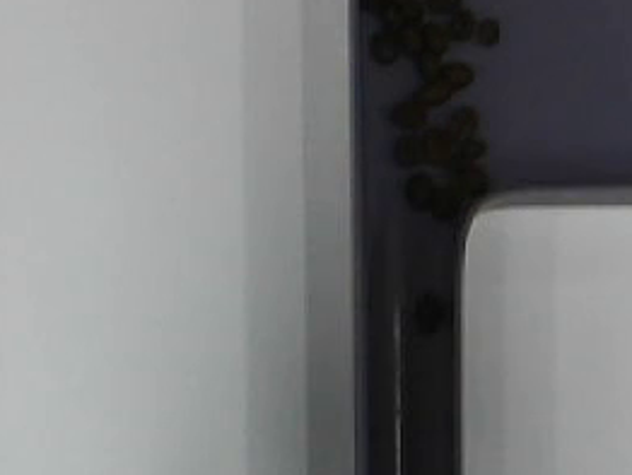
Prompt: Based on this photo, what's the distance between the spot at (350, 186) and the beans at pixel (420, 8)?
Response: ~0.063 m

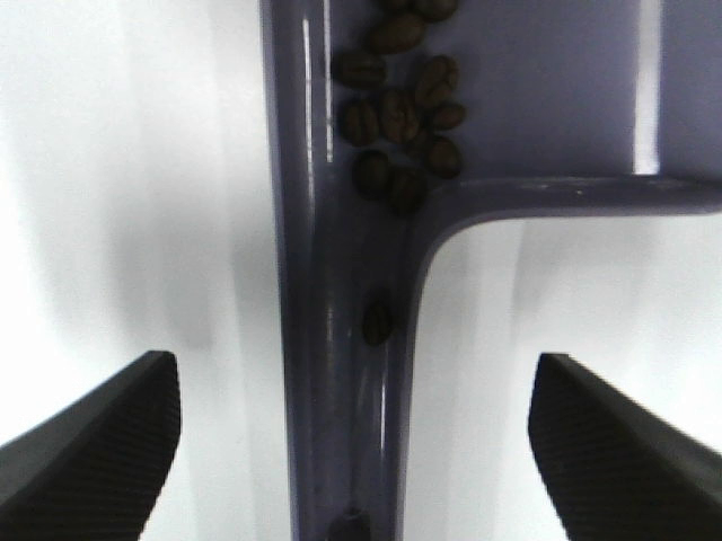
Prompt: Based on this photo, what's the distance between the coffee beans at pixel (402, 107) and the single bean at pixel (378, 321)?
Response: ~0.065 m

